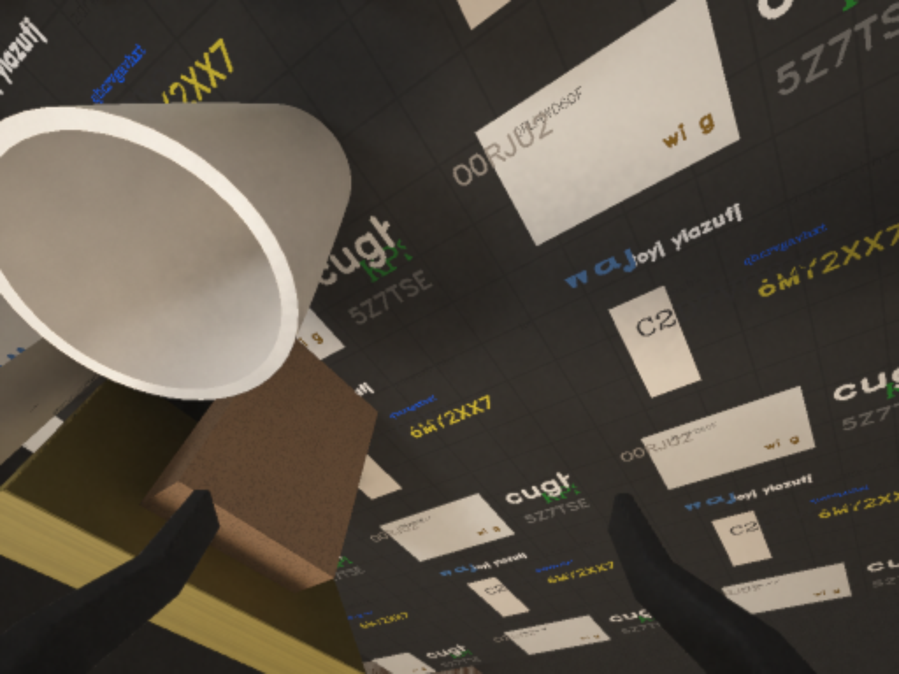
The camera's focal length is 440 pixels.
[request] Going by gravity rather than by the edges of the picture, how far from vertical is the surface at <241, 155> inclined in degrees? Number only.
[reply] 5
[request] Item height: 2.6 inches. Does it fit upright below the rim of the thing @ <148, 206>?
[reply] yes
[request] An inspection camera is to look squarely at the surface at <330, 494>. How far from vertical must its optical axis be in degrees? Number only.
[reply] 90
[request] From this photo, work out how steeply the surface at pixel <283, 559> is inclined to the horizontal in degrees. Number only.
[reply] 1
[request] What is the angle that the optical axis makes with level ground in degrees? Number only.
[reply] 55
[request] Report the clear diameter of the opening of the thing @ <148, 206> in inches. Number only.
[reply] 3.2
